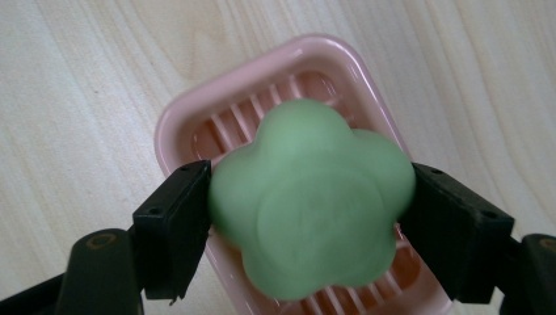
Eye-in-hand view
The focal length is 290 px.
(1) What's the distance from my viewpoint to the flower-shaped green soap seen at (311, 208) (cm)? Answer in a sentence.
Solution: The z-distance from the camera to the flower-shaped green soap seen at (311, 208) is 6.6cm.
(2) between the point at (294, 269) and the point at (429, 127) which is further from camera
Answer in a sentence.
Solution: Between the point at (429, 127) and the point at (294, 269), the one that lies farther from the camera is the point at (429, 127).
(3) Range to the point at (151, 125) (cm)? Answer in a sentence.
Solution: In camera coordinates, the point at (151, 125) has a depth of 13.4cm.
